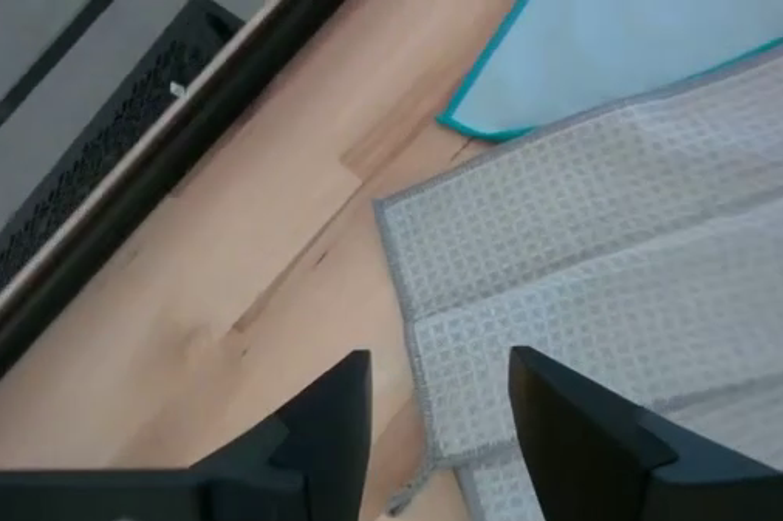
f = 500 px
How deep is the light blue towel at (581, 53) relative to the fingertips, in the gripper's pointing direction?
0.204 m
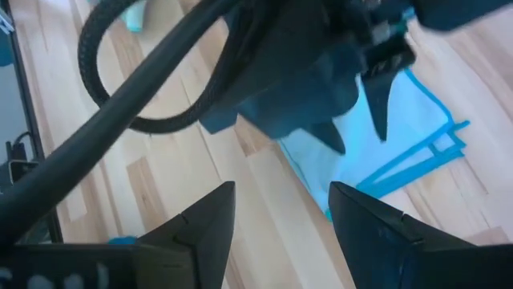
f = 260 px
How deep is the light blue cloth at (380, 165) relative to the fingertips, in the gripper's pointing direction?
0.183 m
